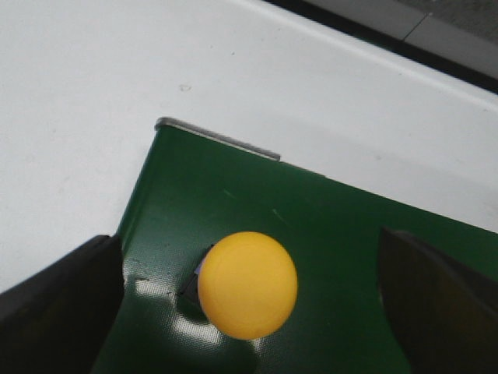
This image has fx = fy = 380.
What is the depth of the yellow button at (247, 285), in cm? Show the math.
True size ≈ 3.7 cm
Endpoints: (247, 232), (247, 339)
Apparent size = 339 − 232 = 107 px
Distance from the camera = focal length × true size / apparent size = 380 × 3.7 / 107 = 13.1 cm
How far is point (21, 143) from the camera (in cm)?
28.1
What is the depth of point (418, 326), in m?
0.091
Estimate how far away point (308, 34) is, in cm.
37.2
